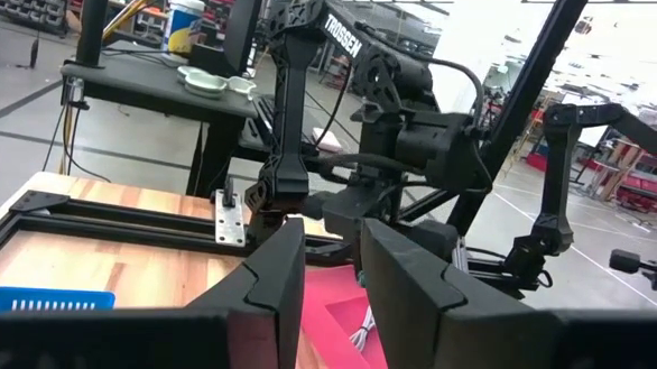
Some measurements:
the blue basket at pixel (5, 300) from gripper fingertips (centimeters): 42.4
